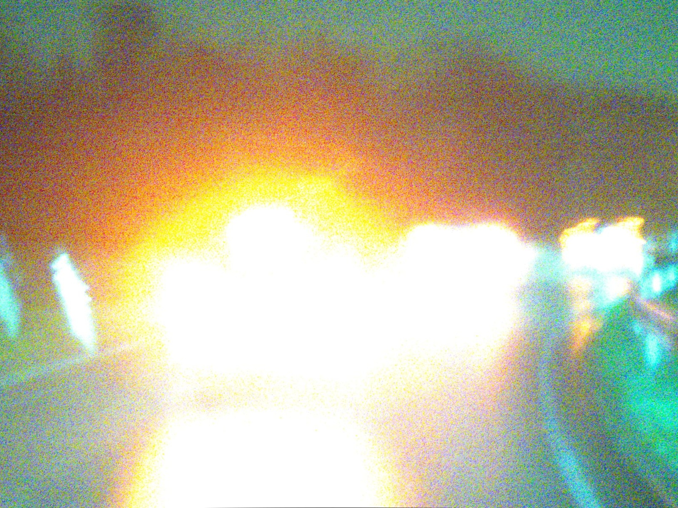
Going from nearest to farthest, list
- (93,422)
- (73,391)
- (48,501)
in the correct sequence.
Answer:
1. (48,501)
2. (93,422)
3. (73,391)

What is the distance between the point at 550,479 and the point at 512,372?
20.3ft

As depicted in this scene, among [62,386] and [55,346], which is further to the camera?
[55,346]

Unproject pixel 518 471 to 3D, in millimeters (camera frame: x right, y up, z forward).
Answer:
(1123, -1350, 9076)

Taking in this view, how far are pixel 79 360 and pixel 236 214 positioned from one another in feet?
15.3

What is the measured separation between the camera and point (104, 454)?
9.48 metres

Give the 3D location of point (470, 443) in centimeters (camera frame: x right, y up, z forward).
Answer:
(91, -130, 1002)

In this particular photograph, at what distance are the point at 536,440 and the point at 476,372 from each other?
4811 mm

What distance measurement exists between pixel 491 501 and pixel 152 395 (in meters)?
4.69

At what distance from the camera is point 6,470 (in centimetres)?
896

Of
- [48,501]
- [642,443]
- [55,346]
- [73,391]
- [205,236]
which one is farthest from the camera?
[55,346]

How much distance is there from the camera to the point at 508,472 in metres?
9.08

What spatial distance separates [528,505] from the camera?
26.0 feet

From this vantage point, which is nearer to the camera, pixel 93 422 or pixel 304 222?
pixel 93 422

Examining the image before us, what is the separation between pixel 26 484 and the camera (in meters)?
8.41

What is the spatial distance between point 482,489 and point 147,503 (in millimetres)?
1997

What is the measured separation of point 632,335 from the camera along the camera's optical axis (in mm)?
18083

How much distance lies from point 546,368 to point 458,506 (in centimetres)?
718

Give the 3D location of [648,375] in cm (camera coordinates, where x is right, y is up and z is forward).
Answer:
(292, -113, 1370)

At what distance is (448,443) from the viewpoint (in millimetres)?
10076

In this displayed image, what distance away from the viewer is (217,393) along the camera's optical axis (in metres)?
11.9

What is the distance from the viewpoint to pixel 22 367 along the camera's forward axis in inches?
602

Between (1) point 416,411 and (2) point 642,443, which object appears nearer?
(2) point 642,443
